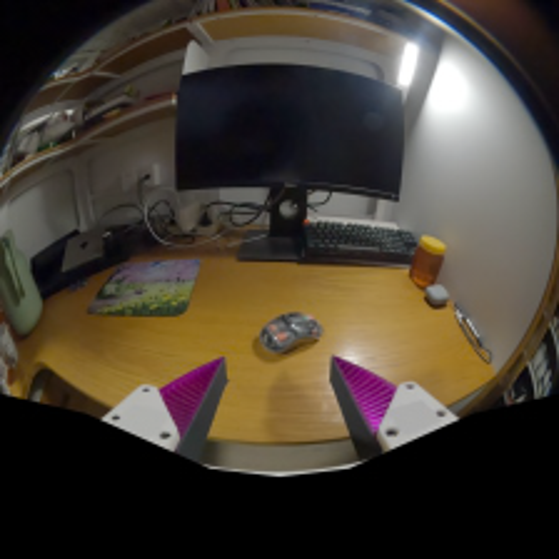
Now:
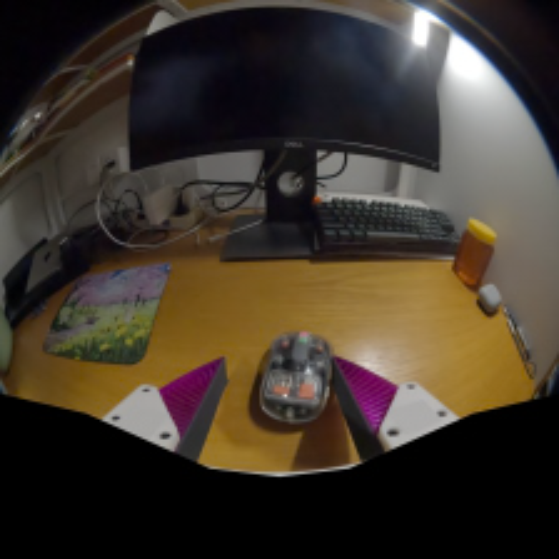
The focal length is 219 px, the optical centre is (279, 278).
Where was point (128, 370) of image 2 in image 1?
[174, 319]
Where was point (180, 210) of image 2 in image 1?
[205, 222]
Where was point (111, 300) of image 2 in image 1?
[155, 280]
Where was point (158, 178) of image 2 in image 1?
[186, 194]
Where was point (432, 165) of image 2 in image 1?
[392, 197]
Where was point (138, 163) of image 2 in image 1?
[183, 185]
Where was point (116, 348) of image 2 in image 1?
[163, 307]
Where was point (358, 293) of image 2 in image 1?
[326, 284]
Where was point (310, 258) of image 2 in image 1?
[298, 261]
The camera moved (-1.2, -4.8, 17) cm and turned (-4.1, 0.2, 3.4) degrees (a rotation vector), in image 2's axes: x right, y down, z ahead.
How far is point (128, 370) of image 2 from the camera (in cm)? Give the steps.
Match in image 1: (174, 319)
Lens distortion: too large to triangulate
Depth ≈ 18.9 cm
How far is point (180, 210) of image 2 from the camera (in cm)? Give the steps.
Match in image 1: (205, 222)
Lens distortion: too large to triangulate
Depth ≈ 48.3 cm
